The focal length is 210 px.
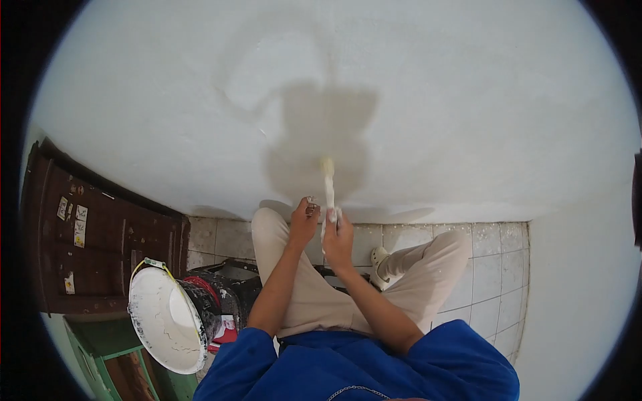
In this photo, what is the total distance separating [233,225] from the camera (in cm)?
103.4

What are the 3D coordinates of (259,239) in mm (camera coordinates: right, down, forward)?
(-204, 109, 523)

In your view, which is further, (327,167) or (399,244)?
(399,244)

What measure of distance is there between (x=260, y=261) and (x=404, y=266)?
0.502 m

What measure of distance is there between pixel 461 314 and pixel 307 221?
1127mm

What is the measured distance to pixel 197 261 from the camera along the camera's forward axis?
0.967 metres

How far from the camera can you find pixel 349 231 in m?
0.383

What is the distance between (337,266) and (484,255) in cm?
122.4

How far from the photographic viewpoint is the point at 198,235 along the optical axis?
3.292 ft

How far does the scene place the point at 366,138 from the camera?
0.312 m

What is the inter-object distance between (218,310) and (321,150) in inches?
21.66

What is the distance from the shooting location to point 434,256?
48.8 centimetres

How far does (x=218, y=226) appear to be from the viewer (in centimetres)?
102.4

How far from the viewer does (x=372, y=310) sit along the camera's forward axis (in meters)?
0.347

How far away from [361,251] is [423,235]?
373 mm

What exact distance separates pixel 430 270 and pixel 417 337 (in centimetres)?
20.0

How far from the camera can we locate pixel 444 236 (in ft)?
1.722

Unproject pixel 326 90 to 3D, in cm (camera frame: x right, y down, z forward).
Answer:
(-1.0, -12.3, 21.0)

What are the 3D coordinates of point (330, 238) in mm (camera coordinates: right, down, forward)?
(-8, 73, 371)

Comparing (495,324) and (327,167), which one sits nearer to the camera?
(327,167)
